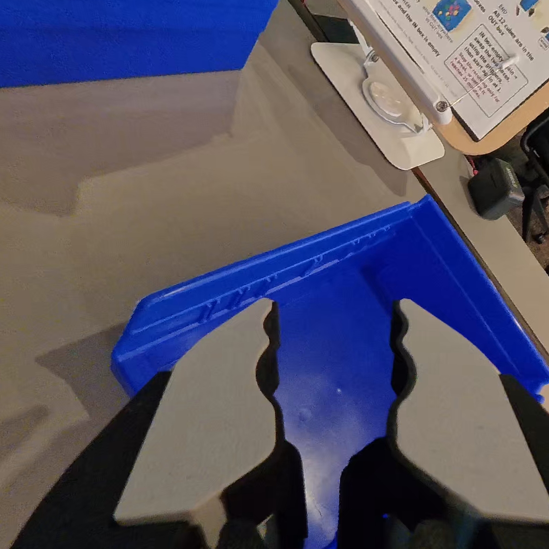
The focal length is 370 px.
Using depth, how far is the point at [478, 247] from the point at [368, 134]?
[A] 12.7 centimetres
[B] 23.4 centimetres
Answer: B
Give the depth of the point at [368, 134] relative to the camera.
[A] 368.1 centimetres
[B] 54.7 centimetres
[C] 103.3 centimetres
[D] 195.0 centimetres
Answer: B
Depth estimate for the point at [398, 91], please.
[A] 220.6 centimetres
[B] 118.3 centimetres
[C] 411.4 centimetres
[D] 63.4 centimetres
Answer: D
